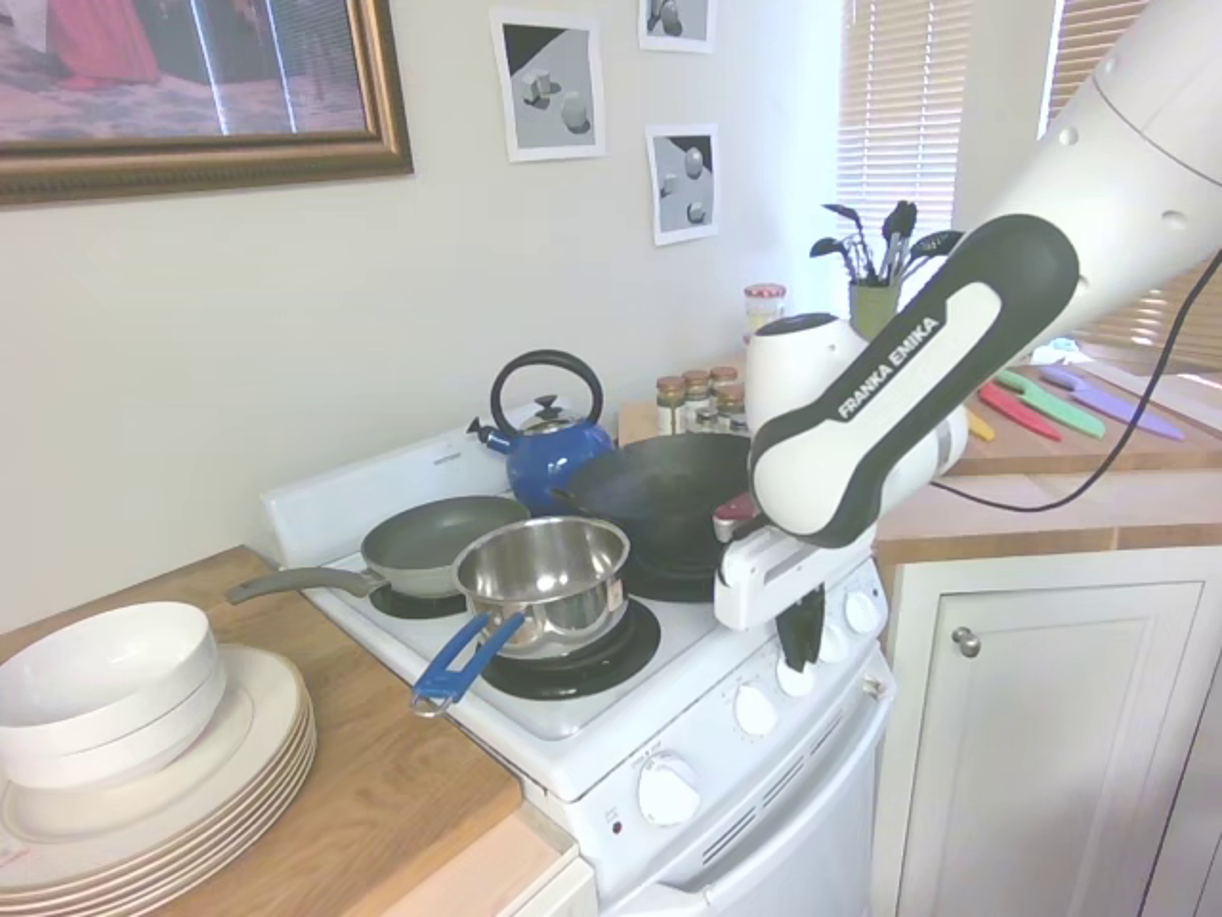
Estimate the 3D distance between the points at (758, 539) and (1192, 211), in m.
0.37
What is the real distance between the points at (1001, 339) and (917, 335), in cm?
4.3
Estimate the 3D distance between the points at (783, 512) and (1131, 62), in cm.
30.1
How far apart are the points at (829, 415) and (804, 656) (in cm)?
34.2
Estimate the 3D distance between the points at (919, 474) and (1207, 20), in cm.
28.4
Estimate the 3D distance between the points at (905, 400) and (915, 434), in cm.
2.2
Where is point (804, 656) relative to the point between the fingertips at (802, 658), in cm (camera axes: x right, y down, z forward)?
-0.3, -0.7, -1.9
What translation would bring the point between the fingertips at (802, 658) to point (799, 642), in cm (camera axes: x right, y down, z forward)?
-1.0, -2.1, -2.4
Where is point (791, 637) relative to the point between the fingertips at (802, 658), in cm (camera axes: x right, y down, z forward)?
-1.6, -2.5, -1.8
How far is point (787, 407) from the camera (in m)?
0.60
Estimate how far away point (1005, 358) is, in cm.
40.3
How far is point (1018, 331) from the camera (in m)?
0.39
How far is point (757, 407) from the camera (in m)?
0.62
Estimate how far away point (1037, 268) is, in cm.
37.3
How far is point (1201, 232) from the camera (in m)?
0.36
